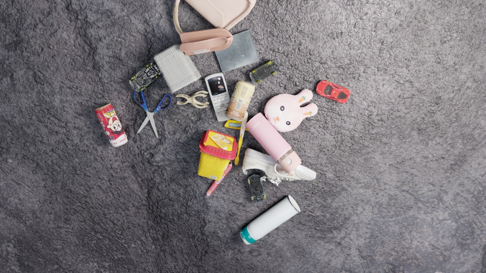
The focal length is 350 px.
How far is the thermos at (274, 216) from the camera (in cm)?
119.7
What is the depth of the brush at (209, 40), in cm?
95.1
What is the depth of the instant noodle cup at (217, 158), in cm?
109.7
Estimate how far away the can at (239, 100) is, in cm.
104.8
